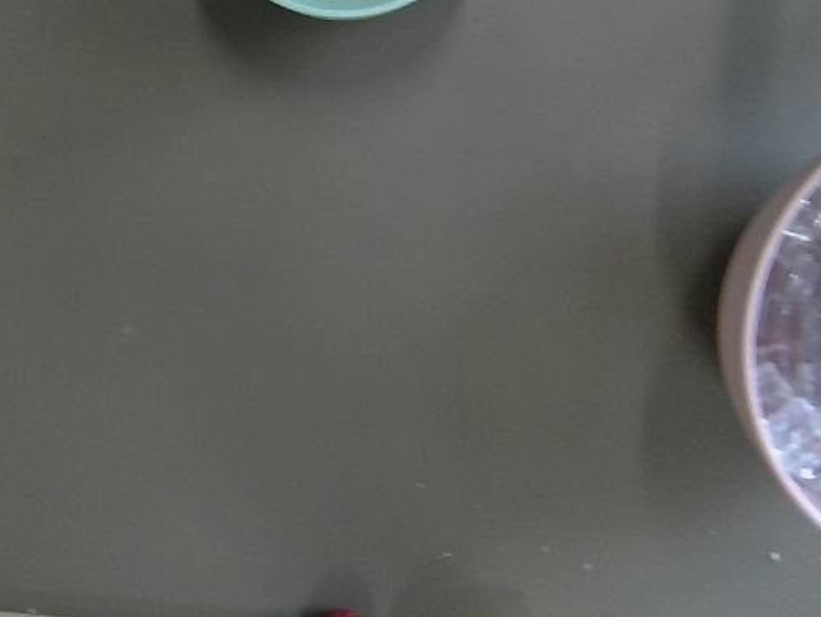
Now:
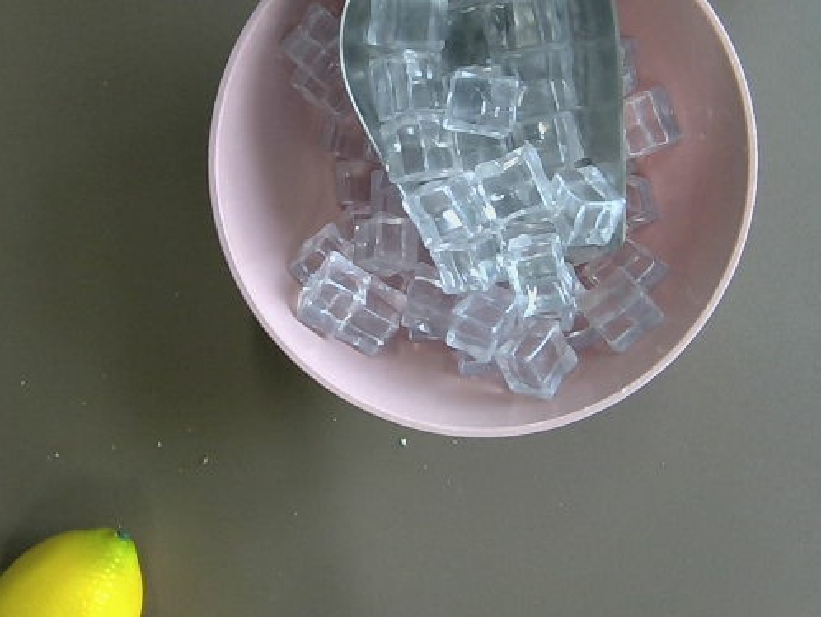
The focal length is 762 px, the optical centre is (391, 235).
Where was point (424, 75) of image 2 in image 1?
out of view
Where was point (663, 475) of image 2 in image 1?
out of view
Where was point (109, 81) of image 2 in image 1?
[522, 201]
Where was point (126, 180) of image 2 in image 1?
[531, 296]
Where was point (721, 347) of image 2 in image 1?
out of view
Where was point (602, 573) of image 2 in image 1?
out of view
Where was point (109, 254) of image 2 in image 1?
[510, 366]
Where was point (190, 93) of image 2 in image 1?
[598, 216]
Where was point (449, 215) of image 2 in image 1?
out of view
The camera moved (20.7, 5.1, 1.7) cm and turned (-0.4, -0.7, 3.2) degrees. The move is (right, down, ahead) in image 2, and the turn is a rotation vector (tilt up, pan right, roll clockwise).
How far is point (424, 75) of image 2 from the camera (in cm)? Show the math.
Same point in image 1: out of view, so can't triangulate
Depth by eye: about 28.5 cm
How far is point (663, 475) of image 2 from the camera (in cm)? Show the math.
Same point in image 1: out of view, so can't triangulate
Depth by eye: about 37.9 cm
